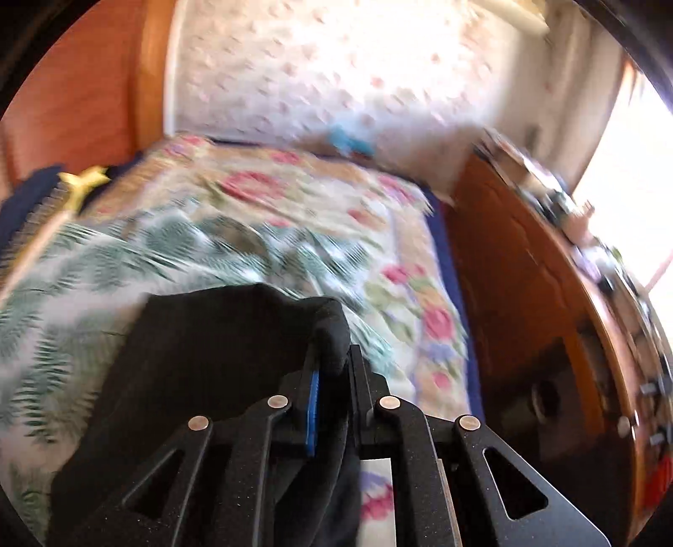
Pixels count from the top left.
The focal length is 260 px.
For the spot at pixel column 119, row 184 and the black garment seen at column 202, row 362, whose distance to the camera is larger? spot at pixel column 119, row 184
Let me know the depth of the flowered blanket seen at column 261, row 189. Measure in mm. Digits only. 902
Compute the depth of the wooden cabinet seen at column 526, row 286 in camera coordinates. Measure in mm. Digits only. 965
